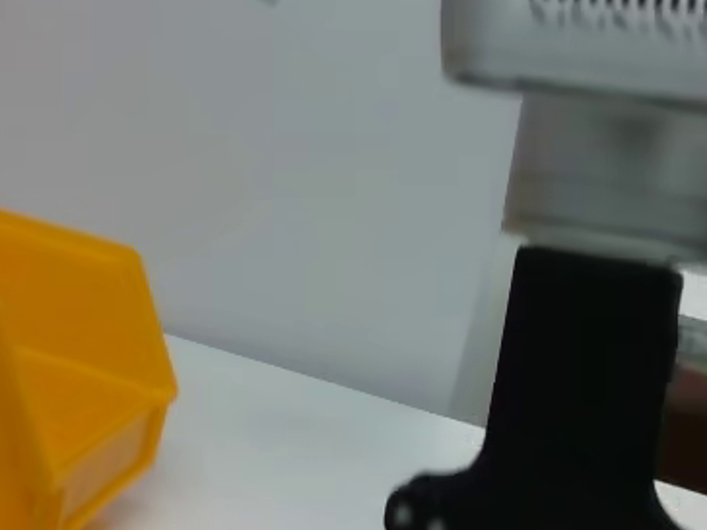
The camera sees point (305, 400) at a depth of 788 mm.
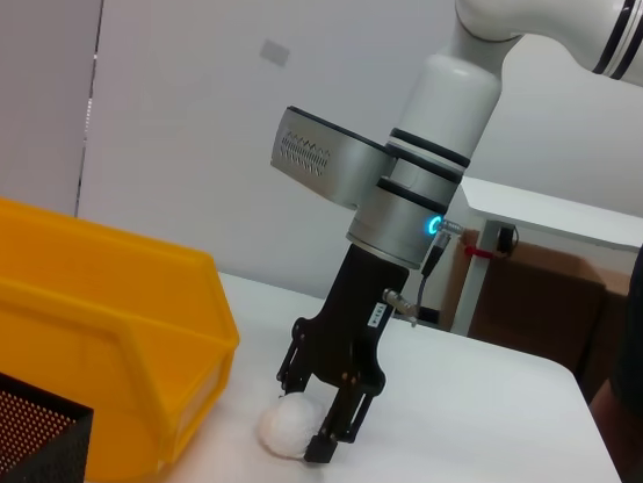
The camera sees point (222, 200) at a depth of 821 mm.
